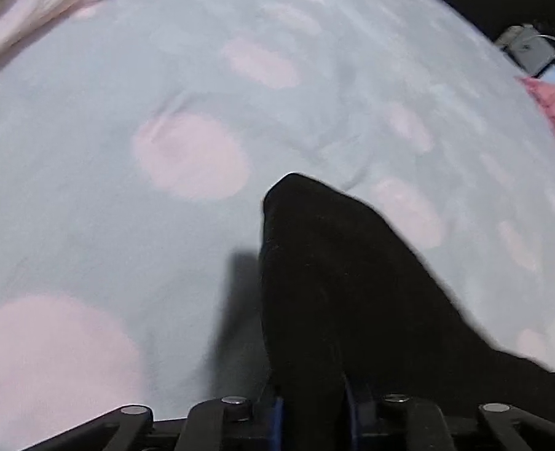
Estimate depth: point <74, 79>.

~10 inches.

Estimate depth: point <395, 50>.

~24 inches.

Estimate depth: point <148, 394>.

~7 inches.

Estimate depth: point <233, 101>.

~12 inches.

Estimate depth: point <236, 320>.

~8 inches.

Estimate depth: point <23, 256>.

~7 inches.

